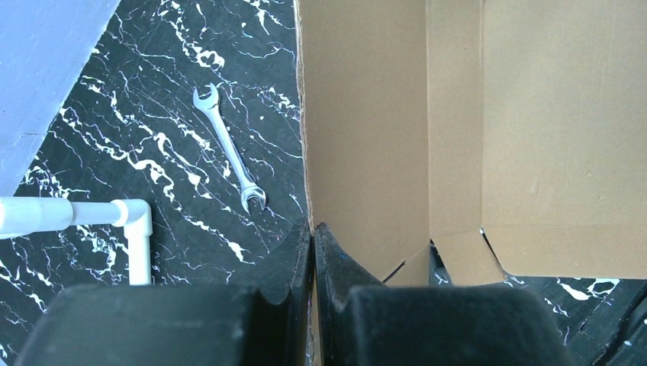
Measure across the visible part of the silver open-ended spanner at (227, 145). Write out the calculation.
Physical size ~ 14.5 cm
Edge pixels: (205, 97), (252, 197)
Size in pixels = sqrt((252 - 205)**2 + (197 - 97)**2) = 110 px
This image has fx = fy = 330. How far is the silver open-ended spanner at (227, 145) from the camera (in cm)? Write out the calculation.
Distance from the camera = focal length * physical size / size in pixels = 330 * 14.5 / 110 = 43.5 cm
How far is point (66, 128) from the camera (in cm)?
49.0
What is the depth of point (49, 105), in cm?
48.2
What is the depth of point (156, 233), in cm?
44.7
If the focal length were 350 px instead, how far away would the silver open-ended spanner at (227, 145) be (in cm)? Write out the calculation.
Distance from the camera = focal length * physical size / size in pixels = 350 * 14.5 / 110 = 46.1 cm
